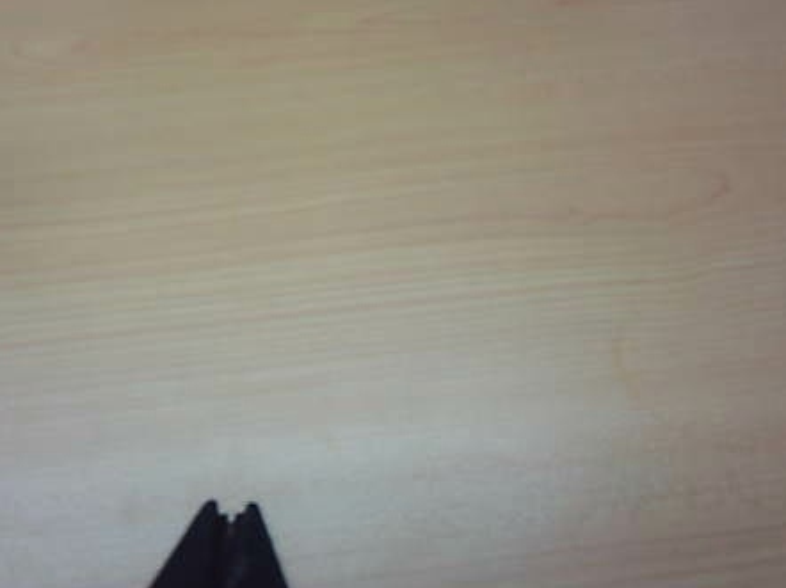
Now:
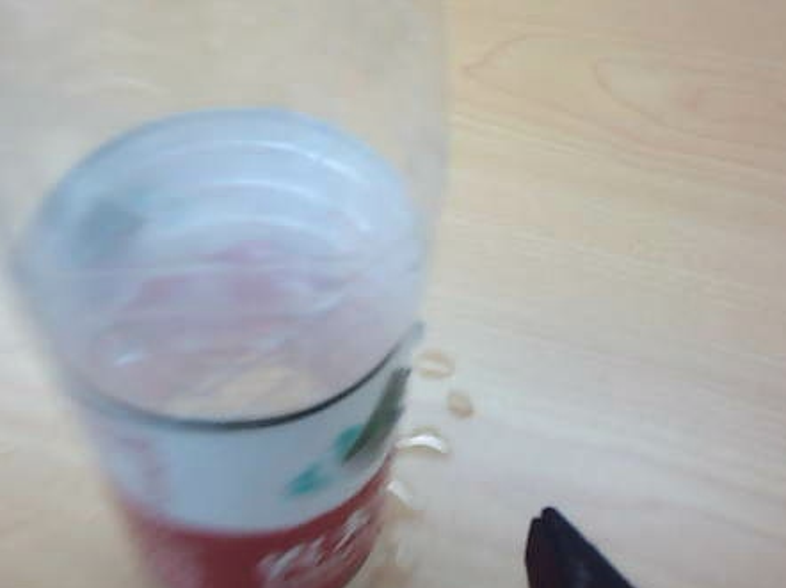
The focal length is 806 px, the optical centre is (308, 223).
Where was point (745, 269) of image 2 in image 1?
[94, 120]
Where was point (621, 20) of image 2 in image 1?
[47, 16]
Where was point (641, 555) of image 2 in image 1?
out of view
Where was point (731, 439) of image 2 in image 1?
[57, 203]
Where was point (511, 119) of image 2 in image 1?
out of view
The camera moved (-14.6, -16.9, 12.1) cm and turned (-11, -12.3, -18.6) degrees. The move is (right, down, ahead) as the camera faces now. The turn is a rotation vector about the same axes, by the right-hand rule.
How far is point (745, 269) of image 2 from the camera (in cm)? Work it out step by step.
Match in image 1: (94, 120)
Lens distortion: small
With the camera's turn undone = (94, 120) rotated by (11, 12.3, 18.6) degrees = (333, -73)
Disparity in x = 333 - 745 = -412 px
Pixels from centre = 333 - 308 = 25 px
Depth = (focal length × move right - pixels from centre × move ahead) / disparity = (806 × (-14.6) - 25 × 12.1) / (-412) = (-11767.6 - 302.5) / (-412) = -12070.1 / (-412) = 29.3 cm
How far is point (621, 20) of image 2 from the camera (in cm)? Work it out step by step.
Match in image 1: (47, 16)
Lens distortion: small
With the camera's turn undone = (47, 16) rotated by (11, 12.3, 18.6) degrees = (320, -196)
Disparity in x = 320 - 621 = -301 px
Pixels from centre = 320 - 308 = 12 px
Depth = (focal length × move right - pixels from centre × move ahead) / disparity = (806 × (-14.6) - 12 × 12.1) / (-301) = (-11767.6 - 145.2) / (-301) = -11912.8 / (-301) = 39.6 cm
